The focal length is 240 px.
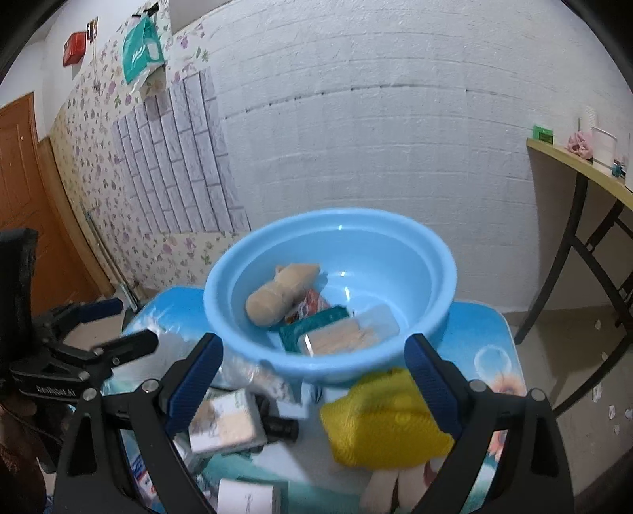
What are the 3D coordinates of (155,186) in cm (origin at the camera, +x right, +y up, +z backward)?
(-66.0, 33.5, -81.5)

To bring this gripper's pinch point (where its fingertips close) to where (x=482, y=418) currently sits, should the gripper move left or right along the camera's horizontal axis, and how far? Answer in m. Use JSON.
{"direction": "right", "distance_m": 0.050}

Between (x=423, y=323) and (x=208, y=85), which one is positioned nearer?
(x=423, y=323)

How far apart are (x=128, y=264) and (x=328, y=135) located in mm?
1441

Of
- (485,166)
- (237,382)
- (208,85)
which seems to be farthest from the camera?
(208,85)

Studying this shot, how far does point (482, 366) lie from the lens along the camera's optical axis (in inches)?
7.79

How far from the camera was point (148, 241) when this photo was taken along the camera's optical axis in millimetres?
1034

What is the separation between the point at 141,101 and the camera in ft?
1.91

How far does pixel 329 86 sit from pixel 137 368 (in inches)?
27.32

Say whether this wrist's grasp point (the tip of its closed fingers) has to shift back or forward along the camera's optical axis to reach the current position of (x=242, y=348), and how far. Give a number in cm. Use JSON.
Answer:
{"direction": "forward", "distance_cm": 3.0}

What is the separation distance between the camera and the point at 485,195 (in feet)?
1.77

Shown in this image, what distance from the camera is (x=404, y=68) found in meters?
0.41

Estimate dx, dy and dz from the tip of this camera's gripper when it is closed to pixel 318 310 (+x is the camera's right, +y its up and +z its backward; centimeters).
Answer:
(0.4, -1.4, -14.7)

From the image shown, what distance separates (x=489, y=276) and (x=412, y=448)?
0.79 meters

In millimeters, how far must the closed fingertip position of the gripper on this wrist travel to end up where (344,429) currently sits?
87

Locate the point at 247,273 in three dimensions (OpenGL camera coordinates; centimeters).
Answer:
(-8.3, -0.9, -29.4)

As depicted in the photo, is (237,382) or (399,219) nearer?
(237,382)

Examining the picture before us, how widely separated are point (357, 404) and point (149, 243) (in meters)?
1.27

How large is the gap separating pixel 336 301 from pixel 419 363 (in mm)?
232

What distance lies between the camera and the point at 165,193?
828 mm

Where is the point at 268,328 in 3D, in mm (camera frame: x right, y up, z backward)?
(-54, -73, -276)

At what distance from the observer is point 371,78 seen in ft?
1.48

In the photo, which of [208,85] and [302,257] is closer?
[302,257]

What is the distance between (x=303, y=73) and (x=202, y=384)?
0.68 m

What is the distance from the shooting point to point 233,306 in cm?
24.3

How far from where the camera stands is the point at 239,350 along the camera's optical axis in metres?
0.16

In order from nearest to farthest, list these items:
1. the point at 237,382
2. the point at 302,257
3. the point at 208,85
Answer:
the point at 237,382 < the point at 302,257 < the point at 208,85
